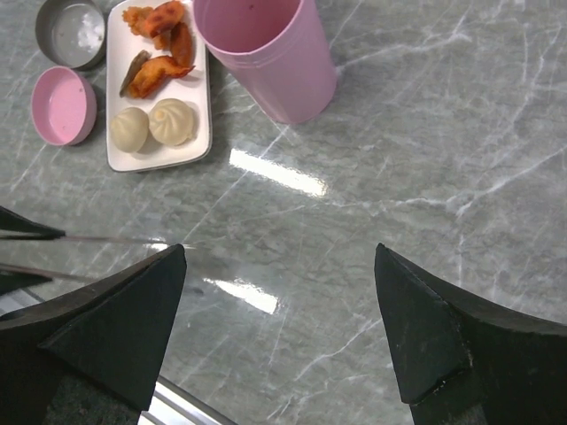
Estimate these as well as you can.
How much more must the gripper move forward for its fingers to be level with the white tray at (156, 163)?

10.0 inches.

If the gripper were to line up with the pink cup at (266, 53), would it shift left or right?

Left.

The white tray at (156, 163), relative to the gripper: left side or right side?

Left.

tool tip to the food at (155, 71), distance please

16.1 inches.

